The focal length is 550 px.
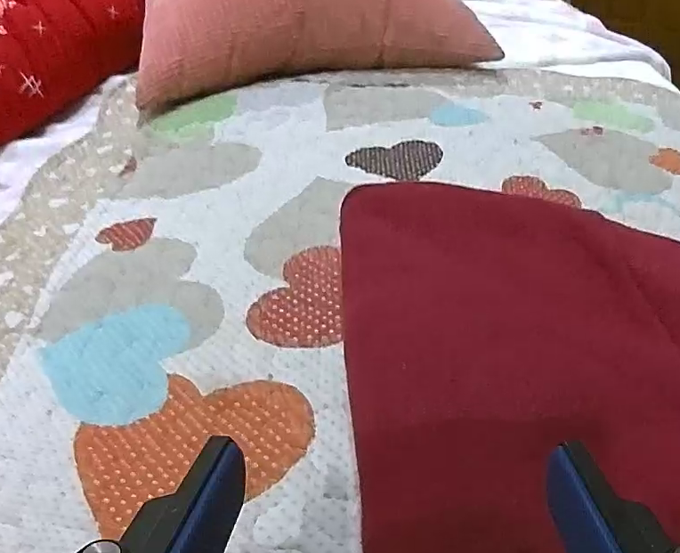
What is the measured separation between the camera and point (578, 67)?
0.666m

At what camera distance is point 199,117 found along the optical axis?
49.8 cm

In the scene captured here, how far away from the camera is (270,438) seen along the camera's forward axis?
231 mm

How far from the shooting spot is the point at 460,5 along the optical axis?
0.577 metres

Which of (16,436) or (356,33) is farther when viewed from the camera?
(356,33)

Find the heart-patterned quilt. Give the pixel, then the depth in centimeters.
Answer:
(187, 359), 27.2 centimeters

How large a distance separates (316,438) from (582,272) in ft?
0.451

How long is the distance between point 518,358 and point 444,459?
50 mm

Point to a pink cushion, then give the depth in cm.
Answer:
[294, 3], 51.1 cm

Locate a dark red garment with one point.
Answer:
(543, 377)

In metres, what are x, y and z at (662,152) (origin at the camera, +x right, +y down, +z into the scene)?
(0.301, -0.123, 0.444)

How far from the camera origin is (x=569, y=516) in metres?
0.095

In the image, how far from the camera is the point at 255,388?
255mm

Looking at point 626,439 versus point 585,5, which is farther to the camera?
point 585,5

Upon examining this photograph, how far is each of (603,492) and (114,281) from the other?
309 millimetres

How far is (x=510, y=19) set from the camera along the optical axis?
85.4 centimetres

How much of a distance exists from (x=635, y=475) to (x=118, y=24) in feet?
2.369

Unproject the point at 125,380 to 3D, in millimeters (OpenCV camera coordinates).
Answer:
(-110, 51, 261)

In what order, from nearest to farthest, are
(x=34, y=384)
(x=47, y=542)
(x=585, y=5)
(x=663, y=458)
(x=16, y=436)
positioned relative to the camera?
(x=663, y=458)
(x=47, y=542)
(x=16, y=436)
(x=34, y=384)
(x=585, y=5)

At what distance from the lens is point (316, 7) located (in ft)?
1.707
